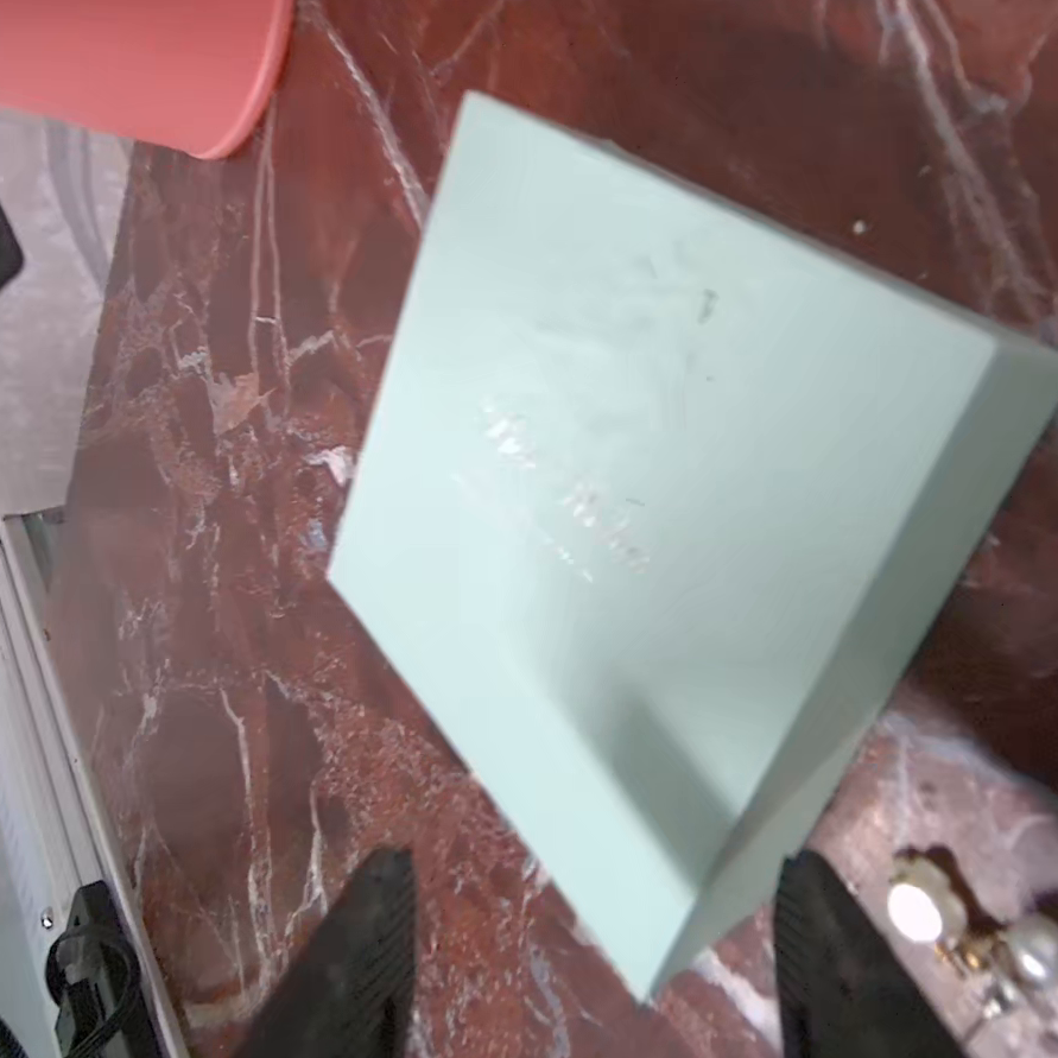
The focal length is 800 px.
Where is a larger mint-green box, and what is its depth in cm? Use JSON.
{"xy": [702, 443], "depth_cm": 10.1}
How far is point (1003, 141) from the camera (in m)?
0.110
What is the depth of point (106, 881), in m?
0.350
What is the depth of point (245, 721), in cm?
26.4
